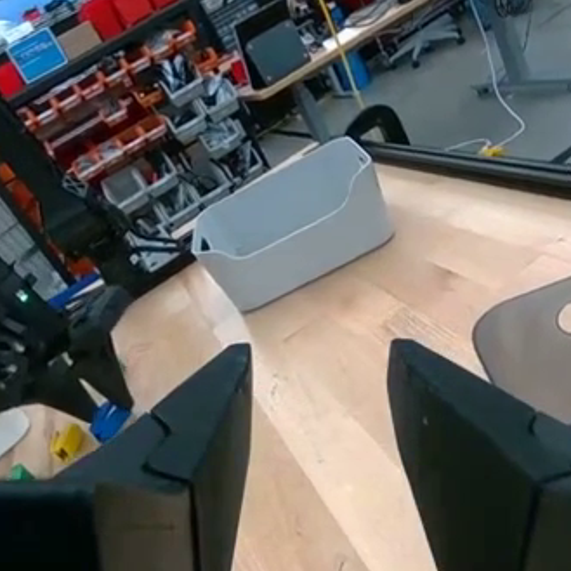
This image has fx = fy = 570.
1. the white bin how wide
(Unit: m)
Probably around 0.181 metres.
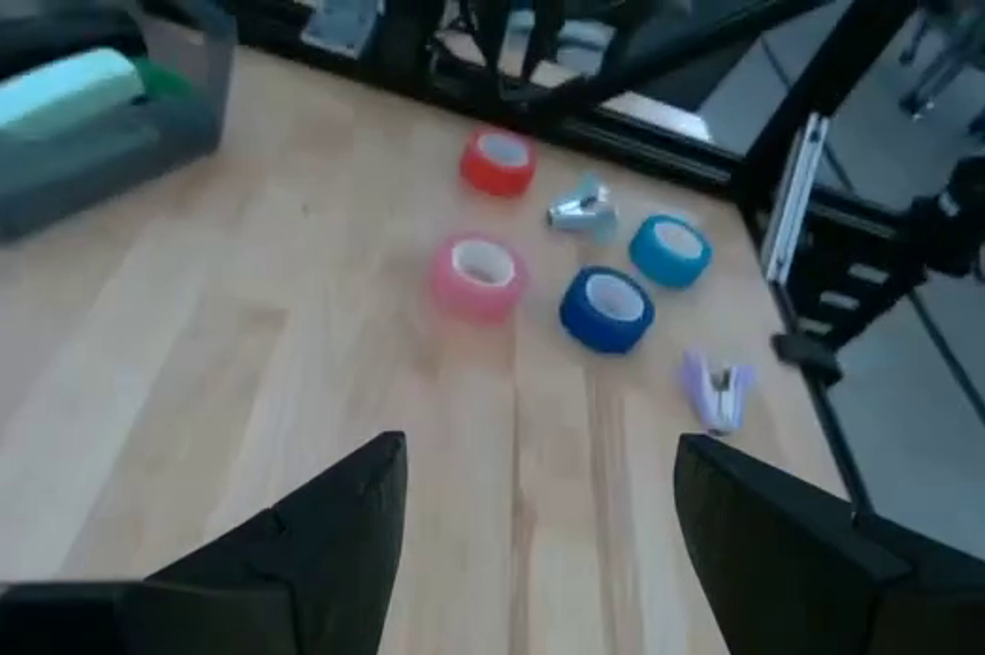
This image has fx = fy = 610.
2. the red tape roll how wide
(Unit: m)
Probably around 0.055 metres.
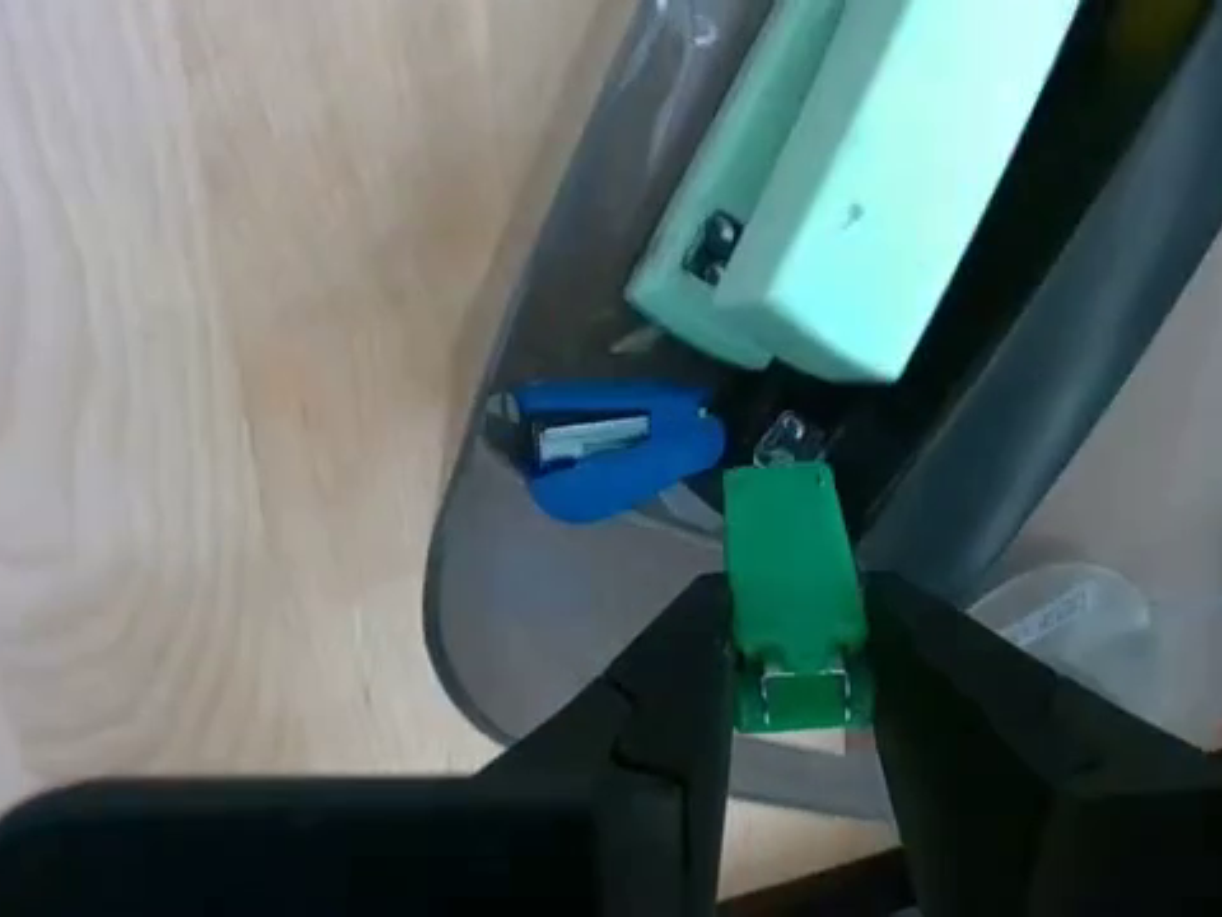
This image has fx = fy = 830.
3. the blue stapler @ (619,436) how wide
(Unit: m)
Probably around 0.024 metres.
